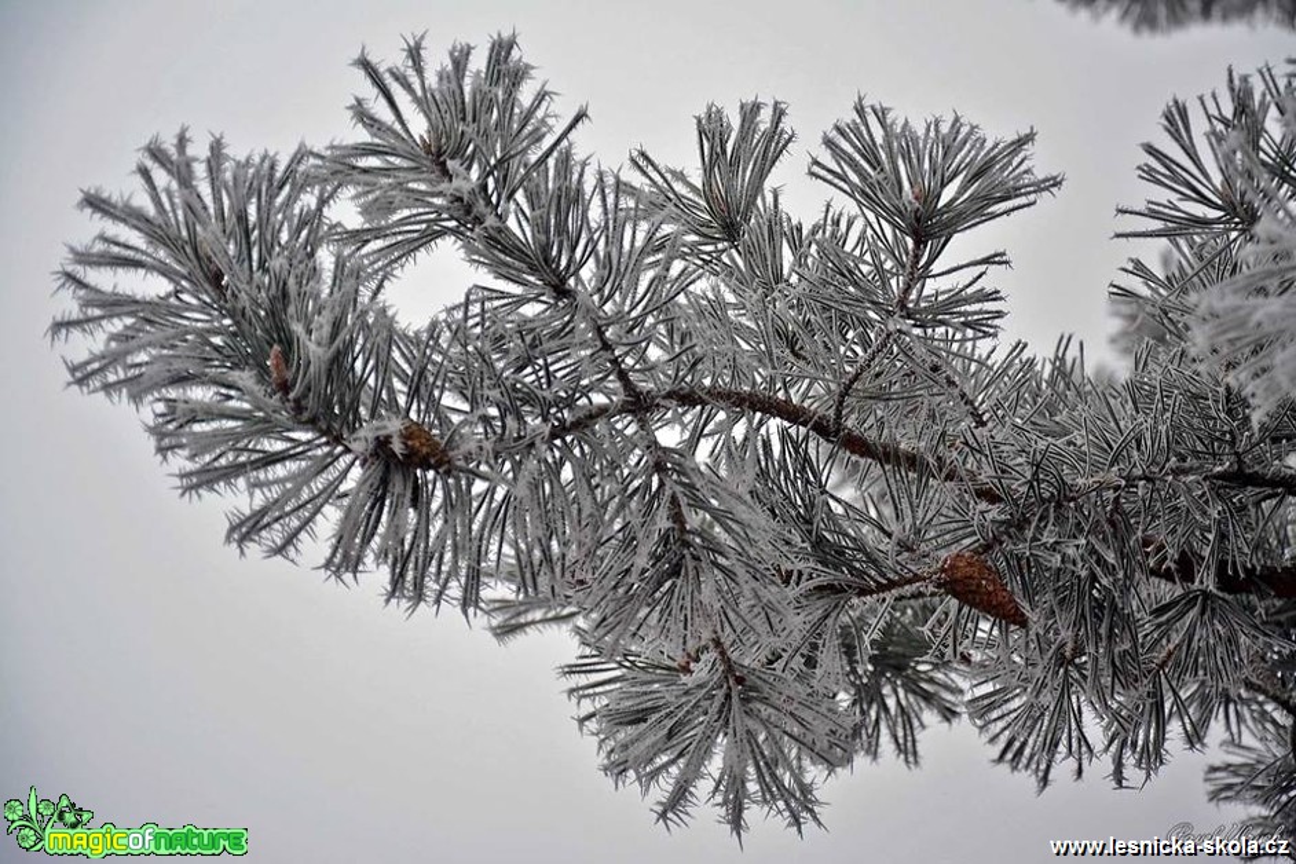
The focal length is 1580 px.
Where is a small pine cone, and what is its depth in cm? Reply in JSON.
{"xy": [980, 588], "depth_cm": 65.5}
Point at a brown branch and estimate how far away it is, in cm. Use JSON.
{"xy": [835, 434], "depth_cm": 62.1}
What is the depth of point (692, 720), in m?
0.645
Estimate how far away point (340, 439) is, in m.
0.519
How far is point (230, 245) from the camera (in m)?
0.512
